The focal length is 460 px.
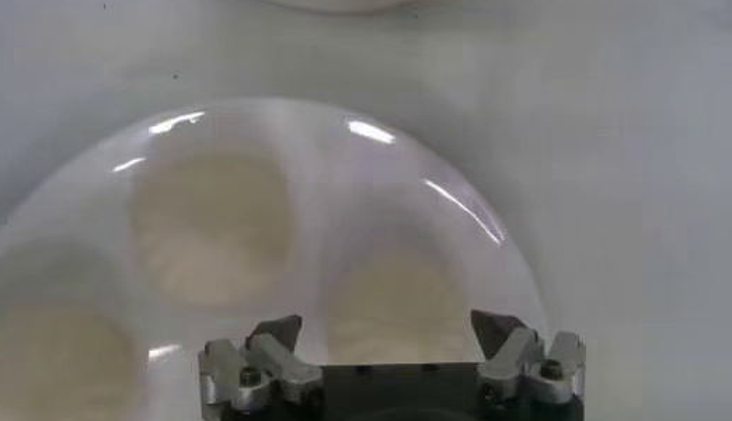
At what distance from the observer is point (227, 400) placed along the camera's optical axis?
14.2 cm

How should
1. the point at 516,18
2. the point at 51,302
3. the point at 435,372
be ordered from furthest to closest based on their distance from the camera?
1. the point at 516,18
2. the point at 51,302
3. the point at 435,372

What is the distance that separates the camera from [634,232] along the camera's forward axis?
30.2cm

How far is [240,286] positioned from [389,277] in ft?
0.28

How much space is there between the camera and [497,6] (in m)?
0.31

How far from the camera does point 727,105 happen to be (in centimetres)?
32.3

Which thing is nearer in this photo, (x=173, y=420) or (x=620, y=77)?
(x=173, y=420)

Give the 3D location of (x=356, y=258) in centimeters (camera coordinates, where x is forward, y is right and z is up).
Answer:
(27.1, -0.5, -2.8)

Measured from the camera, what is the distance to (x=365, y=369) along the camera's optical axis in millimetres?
156

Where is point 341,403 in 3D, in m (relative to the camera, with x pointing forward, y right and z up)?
(0.140, -0.008, -0.059)

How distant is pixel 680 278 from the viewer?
302mm

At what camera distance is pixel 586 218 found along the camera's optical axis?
299mm

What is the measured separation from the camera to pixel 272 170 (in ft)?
0.86

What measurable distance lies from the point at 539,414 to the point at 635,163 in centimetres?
23.6

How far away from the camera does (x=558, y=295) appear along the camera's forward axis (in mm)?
290

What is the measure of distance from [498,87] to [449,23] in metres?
0.05

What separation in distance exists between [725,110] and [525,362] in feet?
0.95

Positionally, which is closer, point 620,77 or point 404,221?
point 404,221

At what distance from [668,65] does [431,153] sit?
0.638 ft

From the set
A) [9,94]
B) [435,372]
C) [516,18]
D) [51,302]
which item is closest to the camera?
[435,372]

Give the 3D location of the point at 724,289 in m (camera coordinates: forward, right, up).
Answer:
(0.306, 0.245, -0.054)

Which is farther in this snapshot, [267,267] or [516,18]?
[516,18]

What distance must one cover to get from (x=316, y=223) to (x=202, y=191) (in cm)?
6.5
